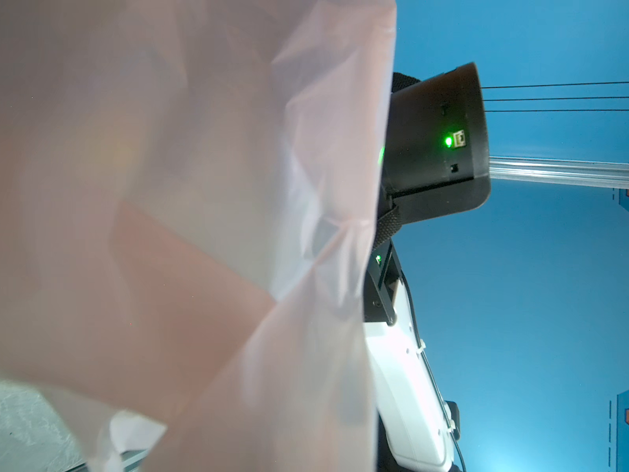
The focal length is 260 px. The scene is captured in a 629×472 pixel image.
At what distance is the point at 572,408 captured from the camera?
612 millimetres

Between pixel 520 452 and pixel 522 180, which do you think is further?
pixel 522 180

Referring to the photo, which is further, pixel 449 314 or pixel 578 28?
pixel 449 314

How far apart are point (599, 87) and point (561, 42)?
13.9 centimetres

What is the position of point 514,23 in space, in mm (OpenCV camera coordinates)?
(339, -339, 474)

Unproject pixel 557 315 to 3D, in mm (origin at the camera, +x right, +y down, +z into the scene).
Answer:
(571, 175, 673)

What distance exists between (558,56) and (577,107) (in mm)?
146

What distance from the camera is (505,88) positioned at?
0.588 m

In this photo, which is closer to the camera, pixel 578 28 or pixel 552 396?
pixel 578 28

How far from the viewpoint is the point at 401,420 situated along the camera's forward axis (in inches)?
9.48

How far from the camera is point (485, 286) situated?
728mm

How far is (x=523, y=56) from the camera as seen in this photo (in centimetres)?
52.0

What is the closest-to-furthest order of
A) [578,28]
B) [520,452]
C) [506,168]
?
[578,28], [520,452], [506,168]

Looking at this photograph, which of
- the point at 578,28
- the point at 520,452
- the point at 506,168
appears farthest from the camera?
the point at 506,168

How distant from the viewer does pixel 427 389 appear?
0.245m

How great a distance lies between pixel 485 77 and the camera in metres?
0.576

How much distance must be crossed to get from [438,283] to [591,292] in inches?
12.54

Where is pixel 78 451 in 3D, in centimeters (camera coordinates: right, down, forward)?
(-24.8, 21.2, 26.0)

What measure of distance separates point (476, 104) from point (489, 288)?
0.748m

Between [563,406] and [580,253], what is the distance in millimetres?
338

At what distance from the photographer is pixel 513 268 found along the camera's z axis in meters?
0.727

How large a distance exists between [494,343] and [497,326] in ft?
0.134

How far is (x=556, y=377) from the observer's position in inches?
24.98
